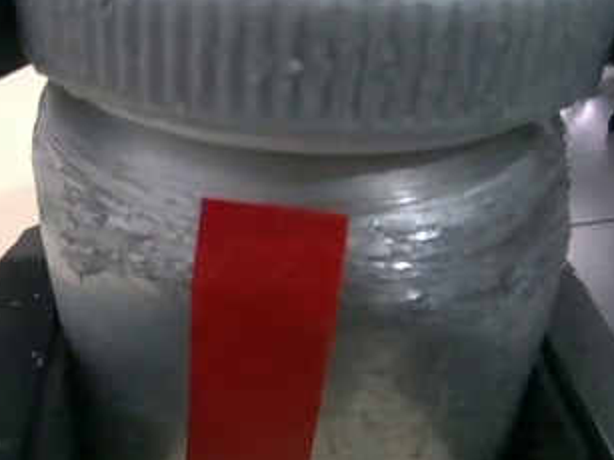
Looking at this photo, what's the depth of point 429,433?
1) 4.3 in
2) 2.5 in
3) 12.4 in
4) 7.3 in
2) 2.5 in
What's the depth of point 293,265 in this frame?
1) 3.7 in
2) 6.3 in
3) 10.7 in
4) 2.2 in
4) 2.2 in
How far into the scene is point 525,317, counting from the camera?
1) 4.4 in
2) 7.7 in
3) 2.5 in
3) 2.5 in
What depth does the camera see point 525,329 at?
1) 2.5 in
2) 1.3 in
1) 2.5 in
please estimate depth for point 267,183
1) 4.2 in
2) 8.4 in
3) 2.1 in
3) 2.1 in
